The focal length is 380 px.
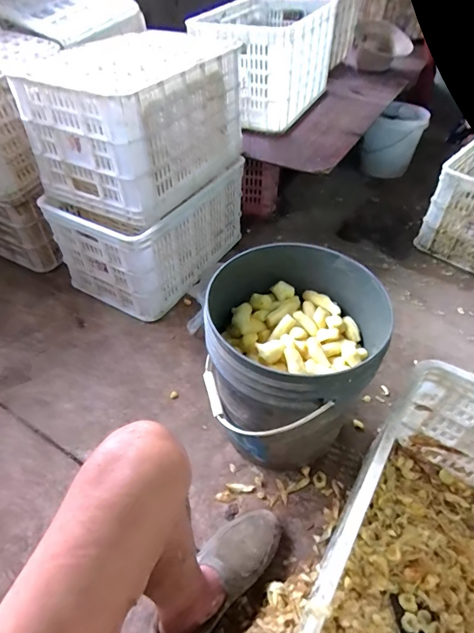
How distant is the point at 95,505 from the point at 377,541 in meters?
0.561

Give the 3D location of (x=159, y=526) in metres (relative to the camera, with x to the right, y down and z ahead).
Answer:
(-0.067, 0.180, 0.325)

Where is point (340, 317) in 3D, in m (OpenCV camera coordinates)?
(0.198, 0.002, 0.728)

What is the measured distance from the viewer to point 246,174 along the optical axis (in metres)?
1.350

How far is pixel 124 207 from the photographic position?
911 mm

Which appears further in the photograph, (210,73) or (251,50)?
(251,50)

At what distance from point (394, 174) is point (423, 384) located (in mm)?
1303

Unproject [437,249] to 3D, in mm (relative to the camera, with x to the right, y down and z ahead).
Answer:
(693, -233, 1311)

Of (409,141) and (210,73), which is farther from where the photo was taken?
(409,141)

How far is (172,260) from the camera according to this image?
1039 mm

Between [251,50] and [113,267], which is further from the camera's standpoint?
[251,50]

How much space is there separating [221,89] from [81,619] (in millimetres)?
1108

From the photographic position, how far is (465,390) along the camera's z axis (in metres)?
0.638

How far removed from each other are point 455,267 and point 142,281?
1035 mm

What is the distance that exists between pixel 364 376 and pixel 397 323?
58.1 cm

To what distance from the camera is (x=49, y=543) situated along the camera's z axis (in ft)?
0.977

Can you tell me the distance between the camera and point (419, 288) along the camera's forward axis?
120.0 centimetres

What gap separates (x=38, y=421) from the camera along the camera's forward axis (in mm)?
893

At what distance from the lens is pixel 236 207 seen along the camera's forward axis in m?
1.247

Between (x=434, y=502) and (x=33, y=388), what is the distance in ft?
3.040

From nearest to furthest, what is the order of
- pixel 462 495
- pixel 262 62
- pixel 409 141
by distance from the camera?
pixel 462 495, pixel 262 62, pixel 409 141

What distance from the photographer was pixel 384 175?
167.1 centimetres

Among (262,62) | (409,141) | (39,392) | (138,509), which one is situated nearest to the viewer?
(138,509)
